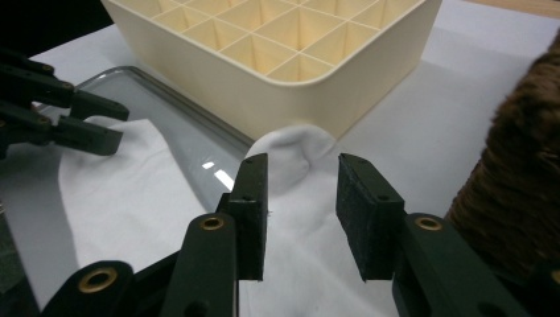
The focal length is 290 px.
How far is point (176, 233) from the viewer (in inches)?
7.31

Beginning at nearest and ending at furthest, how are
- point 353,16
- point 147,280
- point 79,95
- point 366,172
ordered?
point 147,280, point 366,172, point 79,95, point 353,16

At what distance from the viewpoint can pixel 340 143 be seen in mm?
223

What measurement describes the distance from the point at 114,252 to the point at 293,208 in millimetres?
117

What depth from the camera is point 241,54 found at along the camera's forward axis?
0.252 m

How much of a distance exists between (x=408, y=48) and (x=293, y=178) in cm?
14.3

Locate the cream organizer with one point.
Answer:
(278,40)

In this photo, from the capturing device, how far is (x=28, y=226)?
0.666ft

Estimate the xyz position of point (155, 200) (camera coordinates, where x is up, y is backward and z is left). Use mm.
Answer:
(-30, -204, 88)

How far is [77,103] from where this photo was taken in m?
0.225

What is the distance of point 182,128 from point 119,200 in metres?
0.079

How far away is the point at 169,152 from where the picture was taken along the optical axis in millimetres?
228

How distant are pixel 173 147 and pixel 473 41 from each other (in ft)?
1.039

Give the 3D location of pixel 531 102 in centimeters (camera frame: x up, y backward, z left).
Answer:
(1.3, -6.6, -5.8)

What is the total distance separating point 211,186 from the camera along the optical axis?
0.209m

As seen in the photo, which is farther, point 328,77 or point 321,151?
point 321,151

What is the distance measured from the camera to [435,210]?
17.9 centimetres

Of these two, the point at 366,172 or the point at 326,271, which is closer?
the point at 366,172
